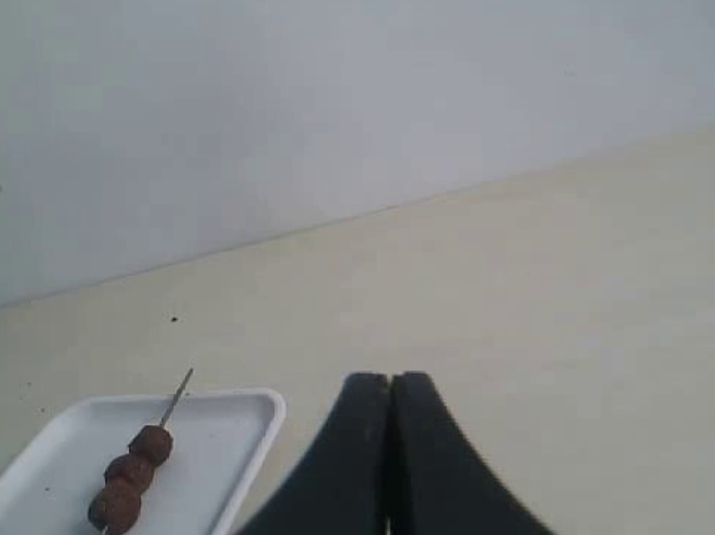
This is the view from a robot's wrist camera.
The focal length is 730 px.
Along the viewing direction, how far away is the spot at pixel (644, 461)?
35.1 centimeters
Camera-to-spot at pixel (552, 60) range?
60.5 centimeters
The spot at pixel (530, 331) or the spot at pixel (313, 71), which one's closer?
The spot at pixel (530, 331)
